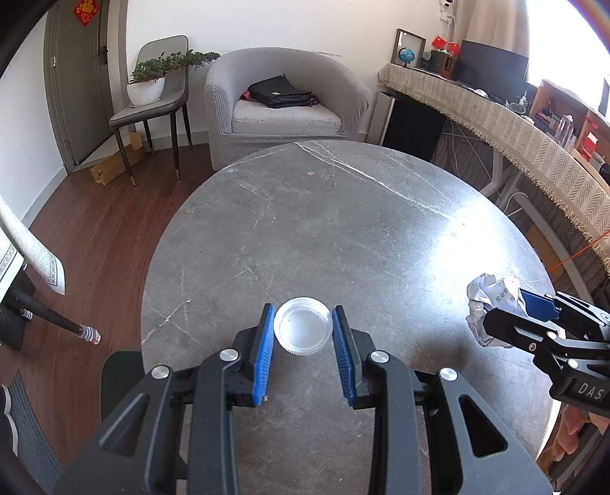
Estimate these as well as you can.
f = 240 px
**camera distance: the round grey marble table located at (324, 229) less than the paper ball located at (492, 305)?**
No.

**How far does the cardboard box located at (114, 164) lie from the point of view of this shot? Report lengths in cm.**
Around 107.3 cm.

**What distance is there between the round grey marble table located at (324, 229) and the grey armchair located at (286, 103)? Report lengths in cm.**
Around 100.7 cm.

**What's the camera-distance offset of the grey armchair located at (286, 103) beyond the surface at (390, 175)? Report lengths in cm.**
Around 65.4 cm.

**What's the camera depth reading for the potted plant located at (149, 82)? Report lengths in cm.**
Around 72.2 cm.

